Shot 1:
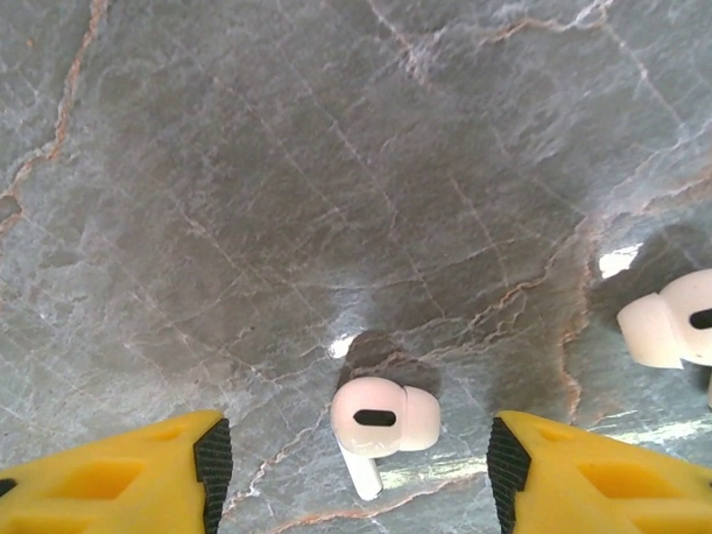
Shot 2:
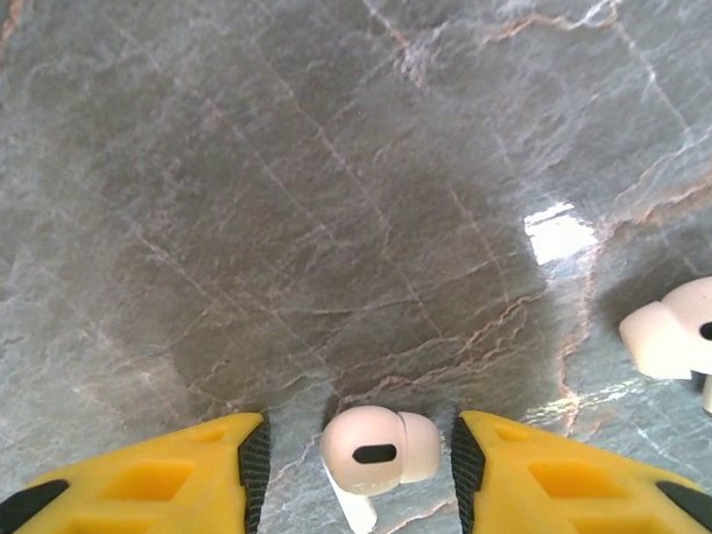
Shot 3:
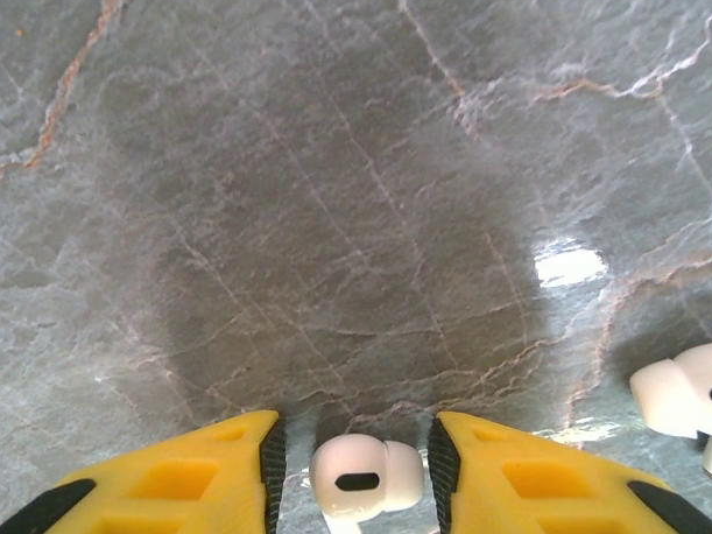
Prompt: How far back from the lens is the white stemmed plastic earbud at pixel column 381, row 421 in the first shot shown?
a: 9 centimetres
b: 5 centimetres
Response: a

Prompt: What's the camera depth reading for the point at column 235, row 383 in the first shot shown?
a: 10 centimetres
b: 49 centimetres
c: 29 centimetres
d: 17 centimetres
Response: a

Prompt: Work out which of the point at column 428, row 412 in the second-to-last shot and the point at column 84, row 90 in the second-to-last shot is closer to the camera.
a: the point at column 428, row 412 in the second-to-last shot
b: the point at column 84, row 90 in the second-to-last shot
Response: b

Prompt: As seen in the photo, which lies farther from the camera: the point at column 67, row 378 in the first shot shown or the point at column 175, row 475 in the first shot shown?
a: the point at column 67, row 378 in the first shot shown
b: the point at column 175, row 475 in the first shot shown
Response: a

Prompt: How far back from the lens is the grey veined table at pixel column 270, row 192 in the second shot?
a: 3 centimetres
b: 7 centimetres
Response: b

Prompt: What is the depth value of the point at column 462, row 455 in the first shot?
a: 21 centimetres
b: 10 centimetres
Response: b

